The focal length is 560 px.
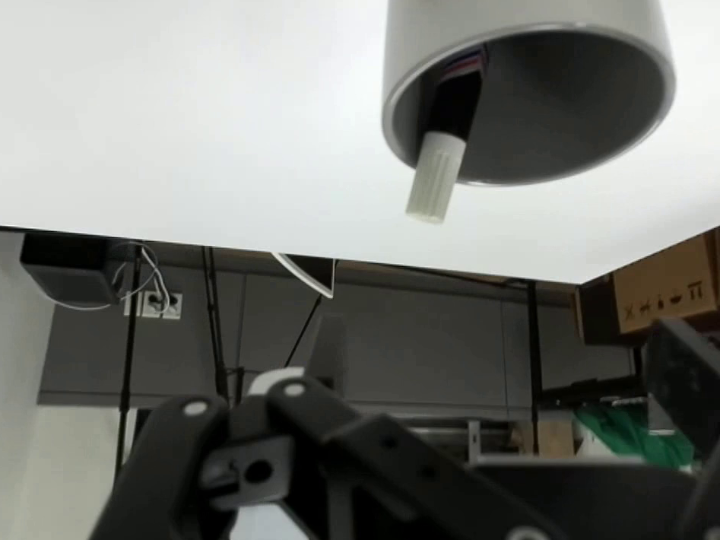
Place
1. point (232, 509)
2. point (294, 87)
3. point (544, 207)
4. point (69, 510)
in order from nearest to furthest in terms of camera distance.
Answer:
point (232, 509) → point (294, 87) → point (544, 207) → point (69, 510)

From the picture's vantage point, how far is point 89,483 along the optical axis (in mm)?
2450

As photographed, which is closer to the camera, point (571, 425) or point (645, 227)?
point (645, 227)

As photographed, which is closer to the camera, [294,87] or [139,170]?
[294,87]

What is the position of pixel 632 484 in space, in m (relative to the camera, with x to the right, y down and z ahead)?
(0.044, 0.035, 0.088)

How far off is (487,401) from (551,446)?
0.438m

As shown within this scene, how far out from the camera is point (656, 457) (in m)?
1.997

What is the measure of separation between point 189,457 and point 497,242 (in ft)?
1.813

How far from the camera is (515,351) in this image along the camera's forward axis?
3017mm

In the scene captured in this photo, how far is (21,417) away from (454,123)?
2516 millimetres

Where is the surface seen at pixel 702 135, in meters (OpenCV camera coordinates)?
(0.251, -0.098, 0.394)

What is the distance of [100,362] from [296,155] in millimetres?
2390

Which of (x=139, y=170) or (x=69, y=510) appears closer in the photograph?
(x=139, y=170)

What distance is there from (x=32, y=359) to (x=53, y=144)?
2177 millimetres

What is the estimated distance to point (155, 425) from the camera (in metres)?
0.105

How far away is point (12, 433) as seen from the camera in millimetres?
2148

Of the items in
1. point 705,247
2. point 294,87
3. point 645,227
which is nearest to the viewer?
point 294,87

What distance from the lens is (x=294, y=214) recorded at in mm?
555

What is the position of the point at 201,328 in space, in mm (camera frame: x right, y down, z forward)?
(-740, 274, 2677)

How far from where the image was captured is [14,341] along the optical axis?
2090mm

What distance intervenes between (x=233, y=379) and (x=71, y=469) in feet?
2.450

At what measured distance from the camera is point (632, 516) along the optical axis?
3.22 inches

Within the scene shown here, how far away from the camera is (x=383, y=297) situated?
2.920 metres
